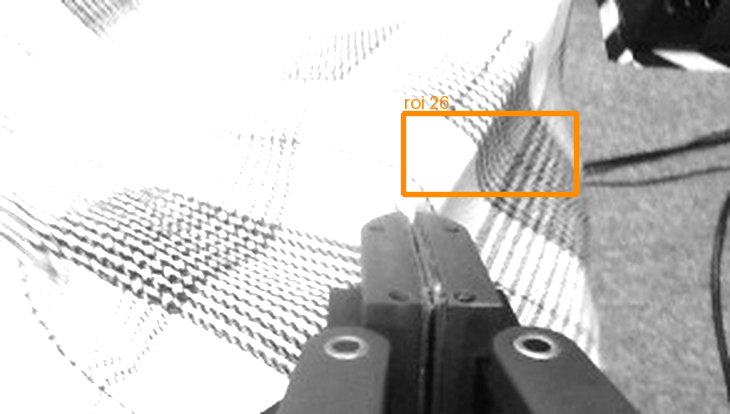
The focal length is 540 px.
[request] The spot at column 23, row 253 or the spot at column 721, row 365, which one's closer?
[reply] The spot at column 23, row 253
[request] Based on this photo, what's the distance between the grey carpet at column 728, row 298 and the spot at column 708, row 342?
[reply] 8.8 cm
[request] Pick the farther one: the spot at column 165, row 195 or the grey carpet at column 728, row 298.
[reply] The grey carpet at column 728, row 298
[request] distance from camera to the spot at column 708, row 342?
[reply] 80.6 cm
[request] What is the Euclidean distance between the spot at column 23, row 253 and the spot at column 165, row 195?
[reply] 3.7 cm
